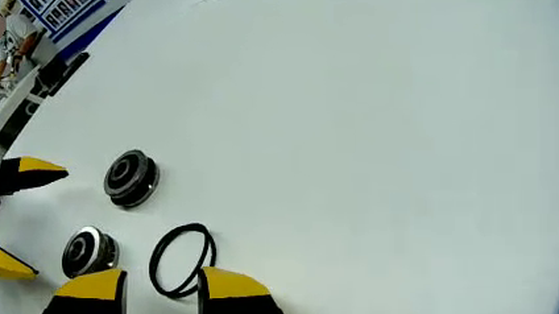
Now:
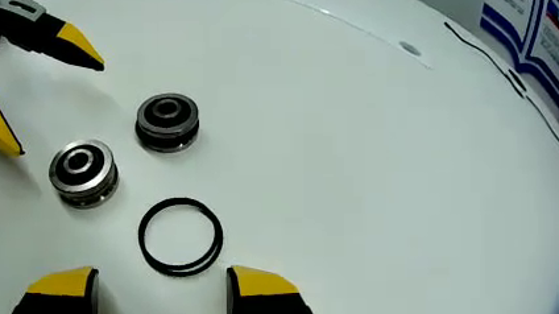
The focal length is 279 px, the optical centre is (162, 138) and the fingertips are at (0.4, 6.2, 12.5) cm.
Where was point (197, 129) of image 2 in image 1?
[154, 168]
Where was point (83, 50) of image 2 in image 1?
[44, 169]
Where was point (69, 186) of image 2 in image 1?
[78, 271]
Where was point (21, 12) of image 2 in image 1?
out of view
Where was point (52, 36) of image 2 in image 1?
[17, 173]
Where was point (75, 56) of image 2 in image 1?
[43, 176]
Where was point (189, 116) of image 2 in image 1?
[138, 163]
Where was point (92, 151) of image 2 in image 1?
[83, 236]
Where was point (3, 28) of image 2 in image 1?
out of view
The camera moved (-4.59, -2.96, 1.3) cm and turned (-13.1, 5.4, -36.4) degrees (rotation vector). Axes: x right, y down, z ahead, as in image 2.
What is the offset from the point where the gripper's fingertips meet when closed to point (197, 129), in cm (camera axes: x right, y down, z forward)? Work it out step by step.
Match in image 1: (154, 168)
Lens distortion: small
Corrected for the turn = (154, 168) rotated by (13.1, -5.4, 36.4) degrees = (132, 89)
Disparity in x = 132 - 197 = -65 px
Pixels from centre = 132 - 162 = -30 px
Depth = (focal length * move right - pixels from centre * move ahead) / disparity = (279 * (-4.59) - (-30) * 1.3) / (-65) = (-1280.61 - (-39)) / (-65) = -1241.61 / (-65) = 19.1 cm
Right of the camera = (x - centre x) * depth / focal length = (197 - 162) * 19.1 / 279 = 2.4 cm
Down from the camera = (y - centre y) * depth / focal length = (129 - 138) * 19.1 / 279 = -0.6 cm
From the fingertips = (right, down, depth) - fingertips = (2.4, -0.6, 19.1) - (0.4, 6.2, 12.5) = (2.0, -6.8, 6.6) cm
Between the fingers? no
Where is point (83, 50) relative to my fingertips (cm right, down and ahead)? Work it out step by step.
Match in image 1: (44, 169)
Lens distortion: too large to triangulate
Depth by eye: about 20.5 cm
Right of the camera: about -6.1 cm
Down from the camera: about -6.8 cm
From the fingertips = (right, down, depth) - fingertips = (-6.1, -6.8, 20.5) - (0.4, 6.2, 12.5) = (-6.5, -13.0, 8.0) cm
Between the fingers? no
